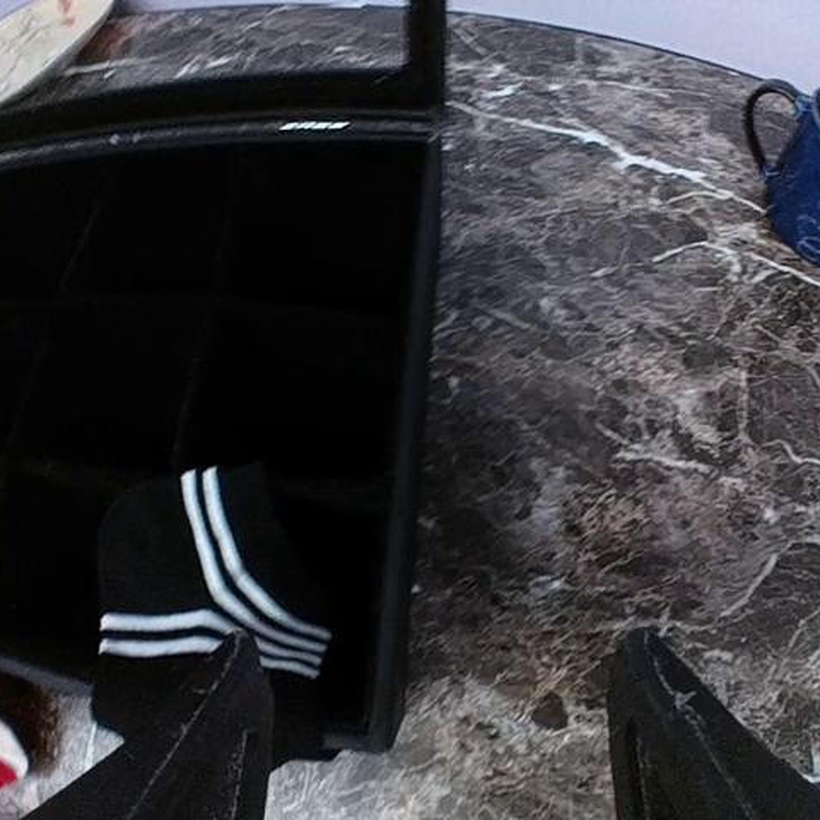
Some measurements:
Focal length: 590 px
<question>How far must I translate sideways so my jaws align with the black sock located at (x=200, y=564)? (in m) A rough figure will do. Use signs: + is right.</question>
<answer>-0.08</answer>
<question>What distance along the pointing axis separates the jaws from the black sock? (in m) A rough figure will do.</question>
<answer>0.09</answer>
